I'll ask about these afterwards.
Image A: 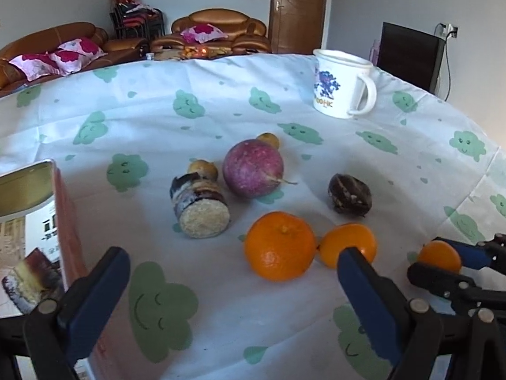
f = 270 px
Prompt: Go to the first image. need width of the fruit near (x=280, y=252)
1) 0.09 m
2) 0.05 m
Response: 2

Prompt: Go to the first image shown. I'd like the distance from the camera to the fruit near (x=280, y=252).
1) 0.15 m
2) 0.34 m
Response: 1

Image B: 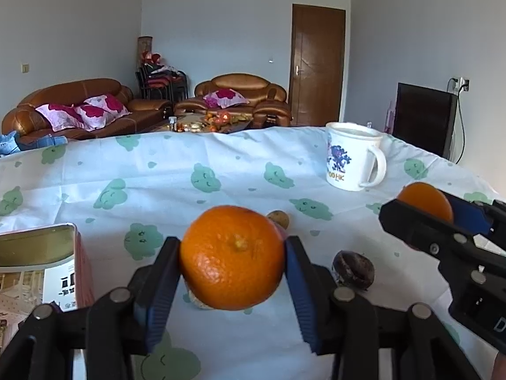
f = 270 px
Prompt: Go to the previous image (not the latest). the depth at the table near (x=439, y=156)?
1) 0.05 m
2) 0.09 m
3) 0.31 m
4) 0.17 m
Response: 3

